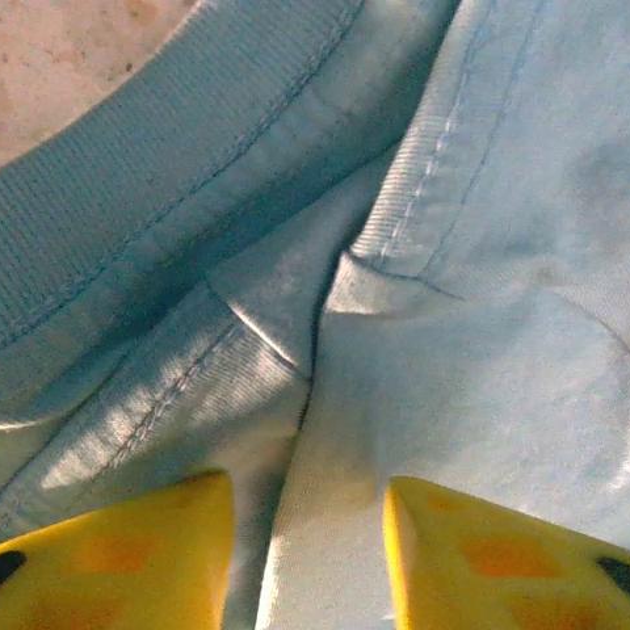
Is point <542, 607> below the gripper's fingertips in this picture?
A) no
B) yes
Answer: B
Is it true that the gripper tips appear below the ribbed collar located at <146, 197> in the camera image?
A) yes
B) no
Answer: A
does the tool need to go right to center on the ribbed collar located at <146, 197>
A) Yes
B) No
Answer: B
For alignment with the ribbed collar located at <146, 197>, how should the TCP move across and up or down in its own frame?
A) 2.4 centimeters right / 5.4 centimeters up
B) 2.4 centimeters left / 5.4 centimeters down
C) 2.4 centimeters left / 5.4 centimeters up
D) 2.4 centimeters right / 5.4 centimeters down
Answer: C
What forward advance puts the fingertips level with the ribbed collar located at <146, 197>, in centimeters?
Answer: 0.6 centimeters
